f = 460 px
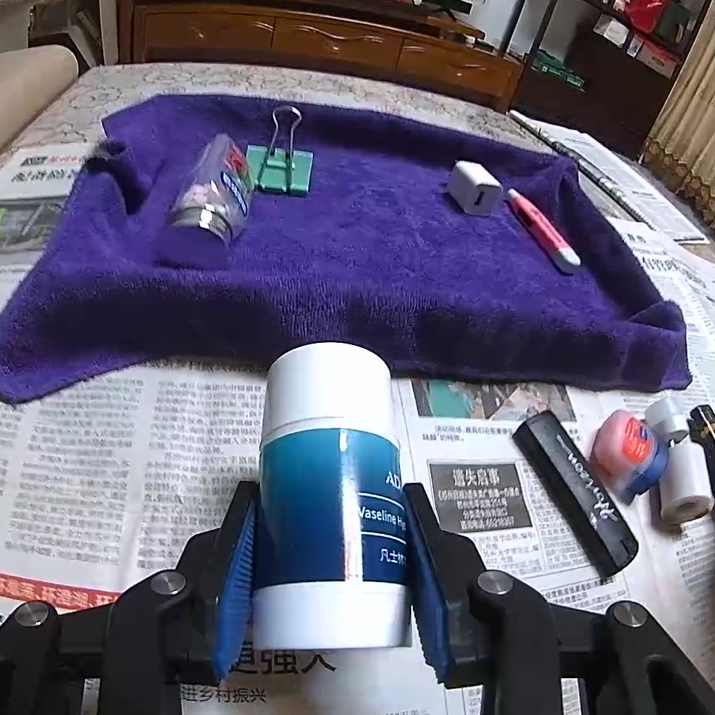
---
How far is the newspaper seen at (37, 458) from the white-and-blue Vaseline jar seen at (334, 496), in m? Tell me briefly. About 0.120m, straight-line.
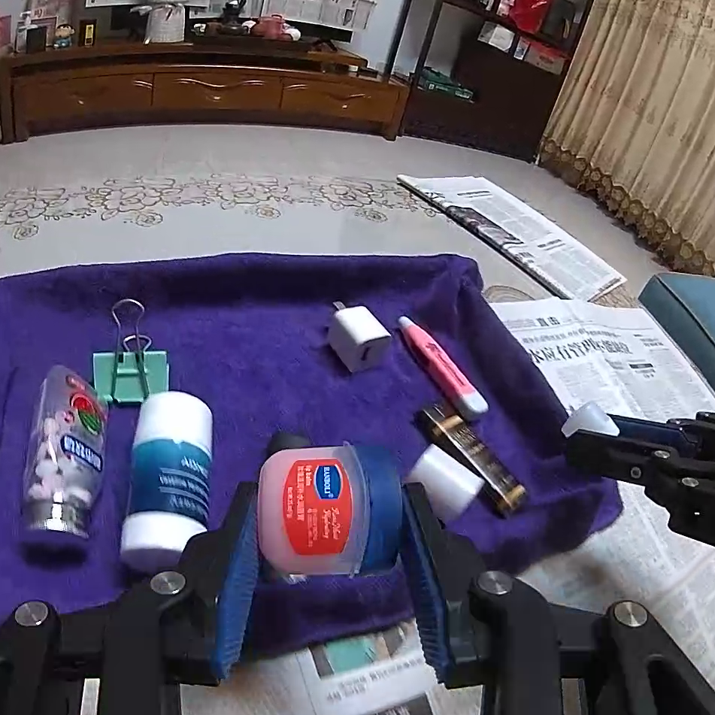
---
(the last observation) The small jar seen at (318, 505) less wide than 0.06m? Yes
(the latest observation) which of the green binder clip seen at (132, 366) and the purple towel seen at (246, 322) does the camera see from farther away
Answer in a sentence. It's the purple towel.
